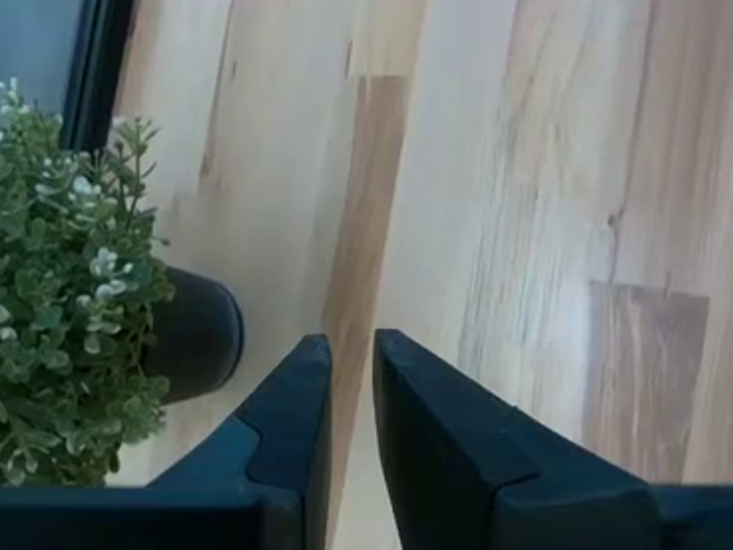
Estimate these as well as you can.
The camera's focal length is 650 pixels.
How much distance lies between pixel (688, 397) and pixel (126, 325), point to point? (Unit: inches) The distance is about 8.0 inches.
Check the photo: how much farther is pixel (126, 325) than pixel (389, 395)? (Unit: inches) About 5.6 inches further away.
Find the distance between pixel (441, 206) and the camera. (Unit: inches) Around 11.7 inches.
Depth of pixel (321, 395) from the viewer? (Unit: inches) The camera is 3.1 inches from pixel (321, 395).
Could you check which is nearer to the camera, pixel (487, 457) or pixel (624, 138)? I'd say pixel (487, 457).
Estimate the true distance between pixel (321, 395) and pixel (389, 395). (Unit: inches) Close to 0.6 inches.
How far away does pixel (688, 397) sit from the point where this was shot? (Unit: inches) Roughly 9.6 inches.
